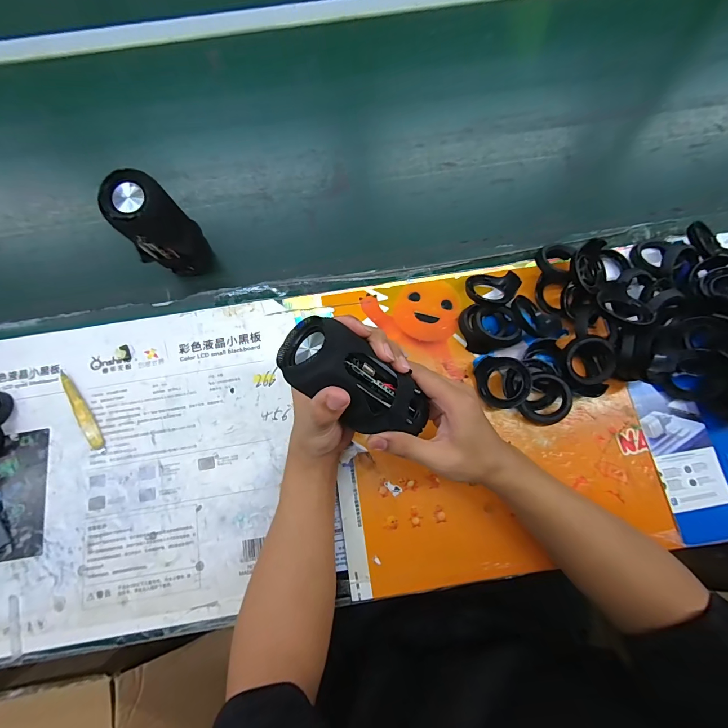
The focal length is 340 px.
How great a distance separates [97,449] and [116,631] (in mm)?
203

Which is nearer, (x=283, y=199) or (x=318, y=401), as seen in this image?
(x=318, y=401)

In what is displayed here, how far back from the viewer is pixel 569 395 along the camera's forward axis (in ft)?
1.293

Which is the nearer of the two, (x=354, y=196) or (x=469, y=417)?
(x=469, y=417)

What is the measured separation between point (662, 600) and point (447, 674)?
0.663ft

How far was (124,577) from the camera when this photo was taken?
391 mm

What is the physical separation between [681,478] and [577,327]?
214 millimetres

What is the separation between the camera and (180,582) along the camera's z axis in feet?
1.269

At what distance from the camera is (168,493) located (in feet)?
1.343

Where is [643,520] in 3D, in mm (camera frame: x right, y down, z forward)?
(328, 183, 400)

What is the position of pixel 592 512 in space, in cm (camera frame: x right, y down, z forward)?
(22.4, 14.6, 33.4)

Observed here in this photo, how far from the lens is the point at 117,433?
0.425m

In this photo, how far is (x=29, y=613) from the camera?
381mm

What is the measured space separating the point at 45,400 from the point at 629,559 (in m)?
0.677

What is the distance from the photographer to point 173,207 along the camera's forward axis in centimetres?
39.0

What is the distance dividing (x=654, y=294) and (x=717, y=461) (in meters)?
0.213

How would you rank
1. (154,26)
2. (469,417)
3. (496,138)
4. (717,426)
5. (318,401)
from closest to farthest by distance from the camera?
(318,401), (469,417), (717,426), (496,138), (154,26)

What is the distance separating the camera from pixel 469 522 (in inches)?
15.62

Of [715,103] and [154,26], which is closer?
[715,103]

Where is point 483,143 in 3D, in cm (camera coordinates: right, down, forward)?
(18.9, -34.7, 53.8)

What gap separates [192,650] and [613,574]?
522mm

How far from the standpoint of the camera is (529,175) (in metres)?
0.520

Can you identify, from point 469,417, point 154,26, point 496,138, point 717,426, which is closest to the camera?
point 469,417
